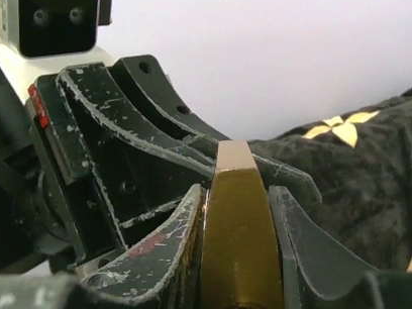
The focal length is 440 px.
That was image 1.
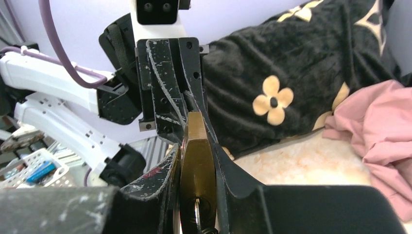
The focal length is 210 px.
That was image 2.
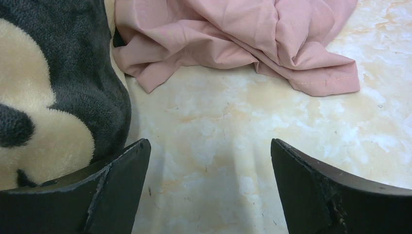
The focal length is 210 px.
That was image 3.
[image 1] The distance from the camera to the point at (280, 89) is 28.8 inches.
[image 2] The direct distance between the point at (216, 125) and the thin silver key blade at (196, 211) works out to 16.7 inches.
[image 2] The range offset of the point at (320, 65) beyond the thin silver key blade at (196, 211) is 15.3 inches.
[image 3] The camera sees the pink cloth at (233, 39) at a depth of 8.7 inches.
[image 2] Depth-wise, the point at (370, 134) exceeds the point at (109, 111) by 3.1 inches.
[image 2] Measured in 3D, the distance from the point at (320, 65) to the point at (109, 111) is 18.0 inches.
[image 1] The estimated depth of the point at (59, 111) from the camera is 7.9 inches.
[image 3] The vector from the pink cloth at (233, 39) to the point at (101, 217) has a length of 7.7 inches.
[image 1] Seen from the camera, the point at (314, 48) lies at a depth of 28.4 inches.
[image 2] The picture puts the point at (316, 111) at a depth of 20.5 inches.
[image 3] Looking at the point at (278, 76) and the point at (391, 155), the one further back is the point at (278, 76).
